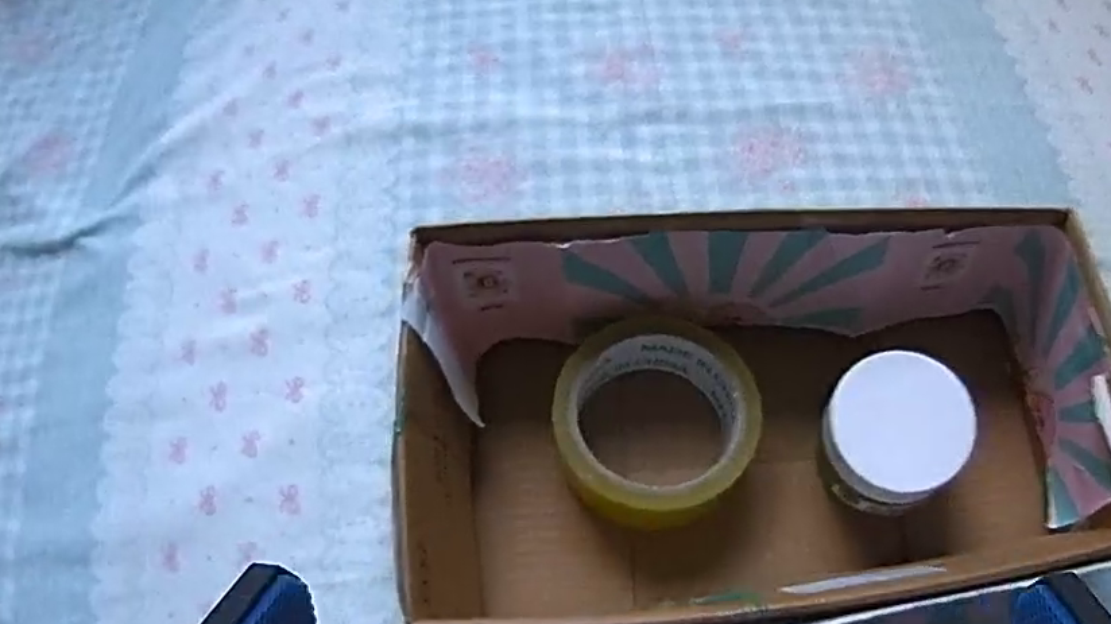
Tell me if the yellow tape roll at [639, 345] would slide into a 50 millimetres opening without touching the sides.

nope

Please determine how far apart the yellow tape roll at [639, 345] and the cardboard box at [504, 558] are.

roughly 120 millimetres

the depth at the cardboard box at [504, 558]?

roughly 375 millimetres

What's the depth of the yellow tape roll at [639, 345] in this frame?

roughly 396 millimetres

